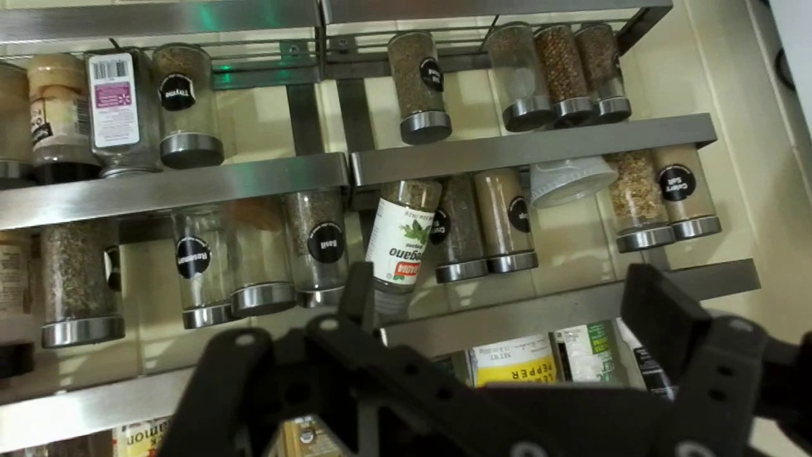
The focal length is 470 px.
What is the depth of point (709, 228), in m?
0.39
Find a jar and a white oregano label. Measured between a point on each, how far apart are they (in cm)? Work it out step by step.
Jar: pixel (419, 78), depth ≈ 39.1 cm
White oregano label: pixel (401, 227), depth ≈ 34.0 cm
Gap in the image plane ≈ 12.6 cm
Depth gap = 39.1 − 34.0 = 5.1 cm
Straight-line distance = √(gap in the image plane² + depth gap²) = √(12.6² + 5.1²) = 13.6 cm
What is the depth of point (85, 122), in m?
0.34
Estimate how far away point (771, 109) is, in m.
0.51
